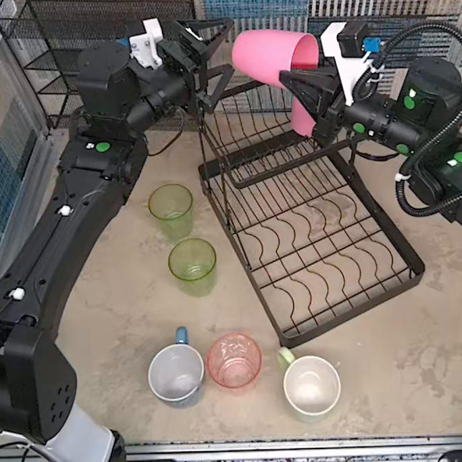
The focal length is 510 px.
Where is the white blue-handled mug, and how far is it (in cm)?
(175, 371), 82.9 cm
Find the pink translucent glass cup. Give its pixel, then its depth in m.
(234, 359), 0.862 m
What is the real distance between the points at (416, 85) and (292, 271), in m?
0.521
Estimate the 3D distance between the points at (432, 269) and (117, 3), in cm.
81.1
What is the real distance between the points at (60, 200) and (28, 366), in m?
0.170
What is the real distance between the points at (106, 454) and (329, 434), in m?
0.344
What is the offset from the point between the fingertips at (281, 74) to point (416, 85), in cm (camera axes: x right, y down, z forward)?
13.8, 3.5, -13.6
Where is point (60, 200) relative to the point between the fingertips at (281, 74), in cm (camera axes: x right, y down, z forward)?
-23.2, 15.5, -14.0
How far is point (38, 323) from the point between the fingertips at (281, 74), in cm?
40.5
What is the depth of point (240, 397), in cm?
82.9
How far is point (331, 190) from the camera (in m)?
1.072
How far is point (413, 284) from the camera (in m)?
0.940
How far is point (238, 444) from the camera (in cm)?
81.2
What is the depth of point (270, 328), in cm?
88.2
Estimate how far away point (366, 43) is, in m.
0.560
